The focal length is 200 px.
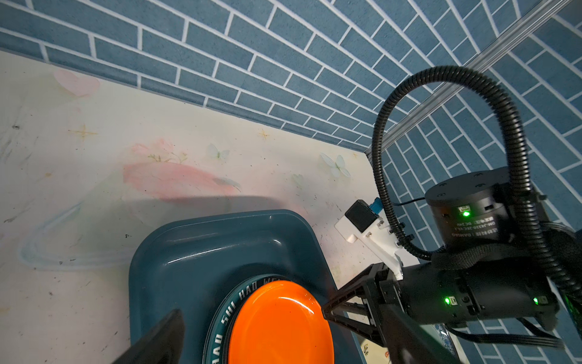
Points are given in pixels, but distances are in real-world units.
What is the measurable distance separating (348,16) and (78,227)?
0.537 metres

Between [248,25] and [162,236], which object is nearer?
[162,236]

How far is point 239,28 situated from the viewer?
0.363 meters

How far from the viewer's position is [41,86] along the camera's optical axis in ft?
0.966

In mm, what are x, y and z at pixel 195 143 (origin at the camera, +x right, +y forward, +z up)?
(-167, 389, 99)

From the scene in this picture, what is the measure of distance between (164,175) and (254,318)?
0.245 meters

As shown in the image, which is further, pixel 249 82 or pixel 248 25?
pixel 249 82

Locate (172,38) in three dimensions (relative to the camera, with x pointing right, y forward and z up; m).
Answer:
(-0.190, 0.350, 0.258)

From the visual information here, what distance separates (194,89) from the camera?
1.430 ft

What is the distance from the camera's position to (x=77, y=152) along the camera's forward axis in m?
0.280

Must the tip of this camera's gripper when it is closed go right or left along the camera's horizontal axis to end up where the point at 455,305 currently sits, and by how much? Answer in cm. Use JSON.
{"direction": "right", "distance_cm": 14.4}

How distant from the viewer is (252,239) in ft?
1.128

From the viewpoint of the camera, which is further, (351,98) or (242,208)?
(351,98)

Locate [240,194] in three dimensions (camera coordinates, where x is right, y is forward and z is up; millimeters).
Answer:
(-82, 390, 7)

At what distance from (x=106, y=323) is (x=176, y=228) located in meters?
0.118

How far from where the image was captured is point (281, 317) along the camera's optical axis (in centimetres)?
27.5

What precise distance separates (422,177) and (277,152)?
522 mm

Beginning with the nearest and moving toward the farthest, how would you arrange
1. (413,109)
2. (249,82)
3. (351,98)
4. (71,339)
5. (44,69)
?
(71,339)
(44,69)
(249,82)
(351,98)
(413,109)

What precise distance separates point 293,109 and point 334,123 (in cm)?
16.2

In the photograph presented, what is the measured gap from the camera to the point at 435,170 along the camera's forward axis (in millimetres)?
658

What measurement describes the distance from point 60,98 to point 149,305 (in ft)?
1.029

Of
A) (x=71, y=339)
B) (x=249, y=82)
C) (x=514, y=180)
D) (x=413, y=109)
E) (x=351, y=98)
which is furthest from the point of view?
(x=413, y=109)

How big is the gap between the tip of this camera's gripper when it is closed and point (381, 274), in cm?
16.4

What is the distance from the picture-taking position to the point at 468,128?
595mm

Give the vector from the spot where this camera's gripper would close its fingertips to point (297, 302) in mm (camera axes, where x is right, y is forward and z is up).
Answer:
(21, 198, -87)

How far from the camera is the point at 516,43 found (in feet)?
1.717

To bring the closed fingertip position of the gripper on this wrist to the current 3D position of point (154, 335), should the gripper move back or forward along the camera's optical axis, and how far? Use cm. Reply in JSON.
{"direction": "back", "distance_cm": 2.0}
